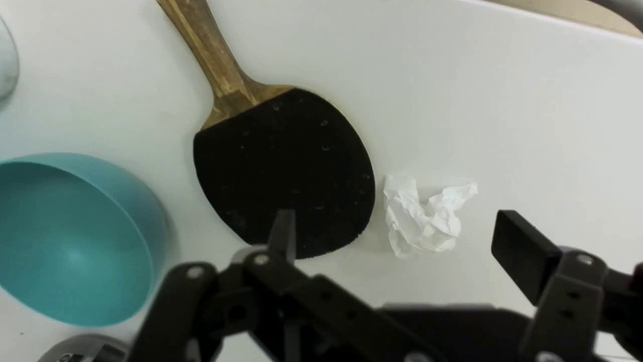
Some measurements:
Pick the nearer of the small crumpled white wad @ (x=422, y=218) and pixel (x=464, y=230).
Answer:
The small crumpled white wad @ (x=422, y=218)
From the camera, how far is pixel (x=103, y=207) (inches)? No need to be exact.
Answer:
14 in
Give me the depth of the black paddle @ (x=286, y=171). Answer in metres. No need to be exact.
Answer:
0.31 m
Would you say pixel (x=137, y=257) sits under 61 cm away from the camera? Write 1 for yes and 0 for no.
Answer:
1
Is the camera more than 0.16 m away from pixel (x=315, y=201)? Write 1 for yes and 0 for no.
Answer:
1
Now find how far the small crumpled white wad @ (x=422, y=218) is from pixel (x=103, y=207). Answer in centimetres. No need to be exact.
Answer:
30 cm
